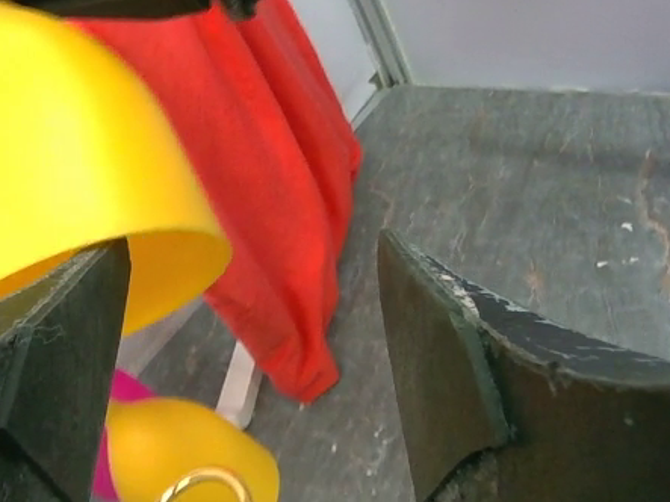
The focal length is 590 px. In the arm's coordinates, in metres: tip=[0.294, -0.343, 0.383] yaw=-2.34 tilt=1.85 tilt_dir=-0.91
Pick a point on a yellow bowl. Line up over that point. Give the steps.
Yellow bowl: pixel (41, 159)
Going straight down, the gripper lands: below the picture
Error right in the picture ≈ -0.036 m
Error up in the picture ≈ 0.006 m
Picture right, in the arm's axes = (cos(yaw), sin(yaw)) = (cos(-2.34), sin(-2.34)) = (-0.696, -0.718)
Picture up, in the arm's axes = (-sin(yaw), cos(yaw)) = (0.718, -0.696)
Move = error right × picture right + error up × picture up = -0.036 × (-0.696, -0.718) + 0.006 × (0.718, -0.696) = (0.029, 0.022) m
Target = tip + move = (0.294, -0.343) + (0.029, 0.022) = (0.323, -0.321) m
Distance to move = √(0.029² + 0.022²) = 0.036 m
Already lined up (within 0.02 m)? 0.036 ≥ 0.02, so no
